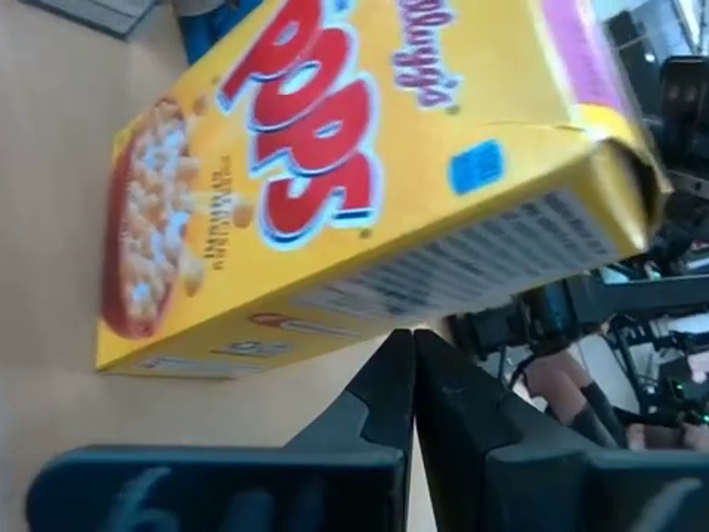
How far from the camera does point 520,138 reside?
2.48 inches

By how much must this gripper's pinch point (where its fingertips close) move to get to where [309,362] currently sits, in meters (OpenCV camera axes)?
(-0.032, 0.017, 0.075)

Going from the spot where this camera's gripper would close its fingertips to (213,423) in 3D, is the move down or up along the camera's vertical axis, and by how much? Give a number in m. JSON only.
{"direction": "down", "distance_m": 0.027}

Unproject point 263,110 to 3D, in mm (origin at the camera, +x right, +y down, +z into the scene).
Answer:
(-19, -32, 100)

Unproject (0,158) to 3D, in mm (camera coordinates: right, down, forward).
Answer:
(-88, -27, 122)

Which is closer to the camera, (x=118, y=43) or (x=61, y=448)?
(x=61, y=448)

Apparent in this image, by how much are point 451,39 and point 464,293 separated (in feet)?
0.148

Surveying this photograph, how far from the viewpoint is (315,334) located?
0.109 metres

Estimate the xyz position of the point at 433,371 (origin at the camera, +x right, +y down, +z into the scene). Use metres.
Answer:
(0.014, 0.018, 0.083)

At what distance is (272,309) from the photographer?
0.091 metres

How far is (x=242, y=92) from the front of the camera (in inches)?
4.20

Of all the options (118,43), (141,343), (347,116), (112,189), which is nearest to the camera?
(347,116)

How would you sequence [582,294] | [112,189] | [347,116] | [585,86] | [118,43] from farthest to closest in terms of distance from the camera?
[582,294]
[118,43]
[112,189]
[347,116]
[585,86]

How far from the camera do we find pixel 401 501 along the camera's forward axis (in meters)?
0.036

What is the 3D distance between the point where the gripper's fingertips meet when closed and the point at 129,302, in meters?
0.070

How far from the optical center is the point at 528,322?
57.0 cm

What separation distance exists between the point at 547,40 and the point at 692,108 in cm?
32.4

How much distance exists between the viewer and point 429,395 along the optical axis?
0.275 ft

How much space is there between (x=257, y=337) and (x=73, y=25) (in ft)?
0.388

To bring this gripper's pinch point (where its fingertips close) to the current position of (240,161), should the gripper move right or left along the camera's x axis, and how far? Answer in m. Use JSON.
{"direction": "left", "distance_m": 0.038}

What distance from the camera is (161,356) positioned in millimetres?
114

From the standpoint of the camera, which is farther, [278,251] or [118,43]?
[118,43]

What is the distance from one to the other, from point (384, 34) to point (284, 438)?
0.426 ft

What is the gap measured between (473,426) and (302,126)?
0.061 m

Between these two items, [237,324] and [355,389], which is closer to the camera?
[355,389]

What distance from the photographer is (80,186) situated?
136mm
